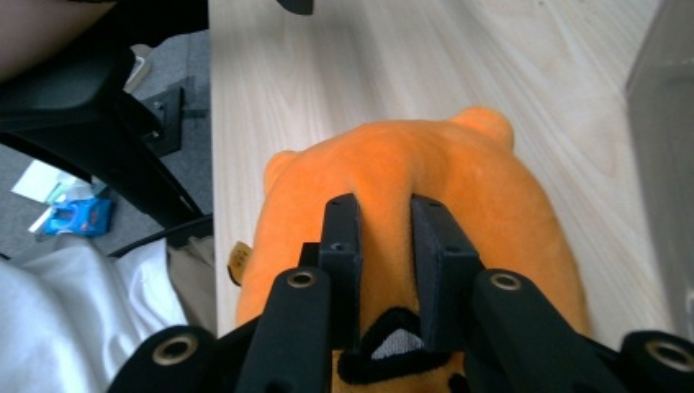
Depth comparison of the spot at (300,272) and the spot at (493,230): the farther is the spot at (493,230).
The camera depth at the spot at (303,300) is six centimetres.
The spot at (184,61) sits deeper in the scene than the spot at (23,22), by one hundred twenty-six centimetres.
